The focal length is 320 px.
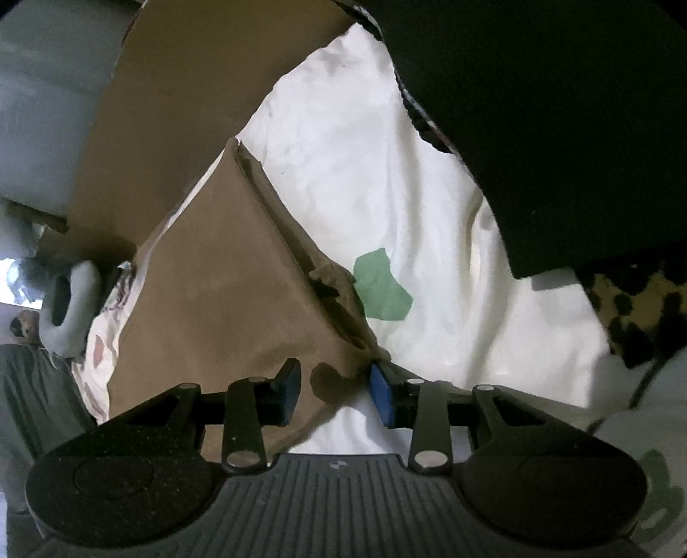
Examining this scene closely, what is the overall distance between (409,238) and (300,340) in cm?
8.0

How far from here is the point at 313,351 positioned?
0.17 metres

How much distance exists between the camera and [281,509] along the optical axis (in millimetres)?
43

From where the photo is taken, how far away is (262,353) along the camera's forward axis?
0.20 metres

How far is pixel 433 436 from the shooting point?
6.6 cm

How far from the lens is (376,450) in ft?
0.47

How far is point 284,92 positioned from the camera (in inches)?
11.48

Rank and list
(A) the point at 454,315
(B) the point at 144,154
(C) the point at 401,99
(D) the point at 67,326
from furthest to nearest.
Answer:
1. (D) the point at 67,326
2. (B) the point at 144,154
3. (C) the point at 401,99
4. (A) the point at 454,315

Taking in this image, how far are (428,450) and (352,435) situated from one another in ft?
0.33

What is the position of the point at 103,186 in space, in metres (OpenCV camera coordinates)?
(-0.463, -0.207, 0.472)

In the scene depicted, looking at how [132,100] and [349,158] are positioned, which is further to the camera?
[132,100]

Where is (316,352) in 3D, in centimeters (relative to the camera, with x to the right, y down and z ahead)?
(-1.4, 3.1, 16.7)

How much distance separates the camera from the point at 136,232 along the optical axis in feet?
2.12

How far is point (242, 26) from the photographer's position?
0.807 ft

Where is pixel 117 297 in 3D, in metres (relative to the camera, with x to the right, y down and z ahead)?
(-0.528, 0.010, 0.624)

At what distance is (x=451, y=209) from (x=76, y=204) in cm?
73.5

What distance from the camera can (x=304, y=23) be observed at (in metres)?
0.26

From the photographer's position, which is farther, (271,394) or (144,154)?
(144,154)

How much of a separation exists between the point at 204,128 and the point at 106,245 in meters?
0.51

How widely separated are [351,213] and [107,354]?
0.64 metres

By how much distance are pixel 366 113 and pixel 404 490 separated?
0.759ft

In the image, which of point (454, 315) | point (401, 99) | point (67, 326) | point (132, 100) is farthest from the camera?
point (67, 326)
